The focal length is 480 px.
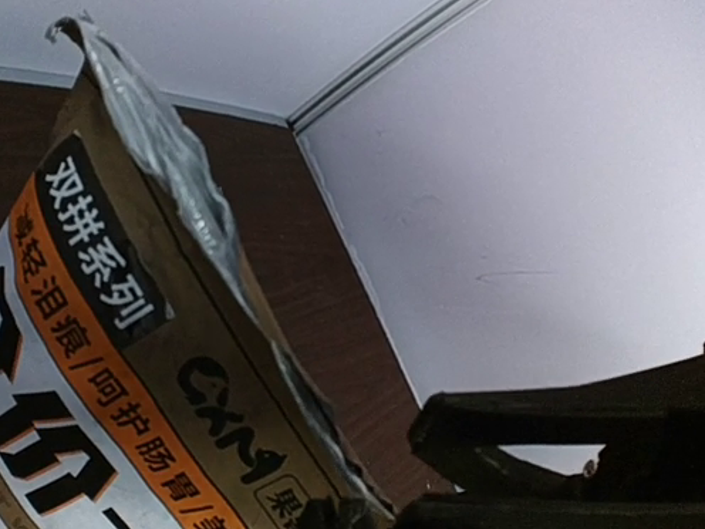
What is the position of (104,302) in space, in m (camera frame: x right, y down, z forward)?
(-0.067, 0.010, 0.117)

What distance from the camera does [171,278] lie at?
11.3 cm

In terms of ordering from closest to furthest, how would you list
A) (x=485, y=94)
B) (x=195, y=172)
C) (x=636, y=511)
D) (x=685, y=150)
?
(x=636, y=511) → (x=195, y=172) → (x=685, y=150) → (x=485, y=94)

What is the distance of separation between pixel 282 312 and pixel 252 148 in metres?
0.257

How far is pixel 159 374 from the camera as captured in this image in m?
0.121

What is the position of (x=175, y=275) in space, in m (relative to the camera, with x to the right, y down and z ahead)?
(-0.044, 0.003, 0.113)

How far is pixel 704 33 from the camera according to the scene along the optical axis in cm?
49.5

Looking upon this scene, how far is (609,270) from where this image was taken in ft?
1.977

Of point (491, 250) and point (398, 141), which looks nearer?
point (491, 250)

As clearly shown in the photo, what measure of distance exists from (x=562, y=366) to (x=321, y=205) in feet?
1.441

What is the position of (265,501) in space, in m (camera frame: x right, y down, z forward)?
(-0.025, 0.068, 0.125)

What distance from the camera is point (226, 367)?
11.8 cm

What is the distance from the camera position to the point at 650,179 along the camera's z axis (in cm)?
56.3

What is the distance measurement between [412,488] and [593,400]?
0.572 meters

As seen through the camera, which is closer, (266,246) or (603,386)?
(603,386)

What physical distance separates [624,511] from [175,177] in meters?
0.108

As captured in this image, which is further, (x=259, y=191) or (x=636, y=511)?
(x=259, y=191)

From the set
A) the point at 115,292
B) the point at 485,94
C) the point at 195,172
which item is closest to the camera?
the point at 195,172

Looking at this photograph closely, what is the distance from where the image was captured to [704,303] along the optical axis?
21.05 inches

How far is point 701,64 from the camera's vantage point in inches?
19.91

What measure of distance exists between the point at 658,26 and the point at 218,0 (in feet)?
1.941

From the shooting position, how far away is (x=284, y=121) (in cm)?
78.8

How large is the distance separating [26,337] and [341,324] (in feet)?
1.745
